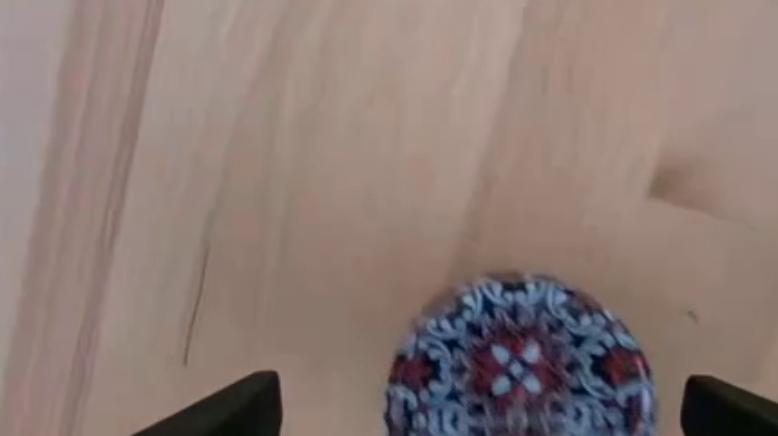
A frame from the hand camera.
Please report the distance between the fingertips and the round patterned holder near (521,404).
1.9 cm.
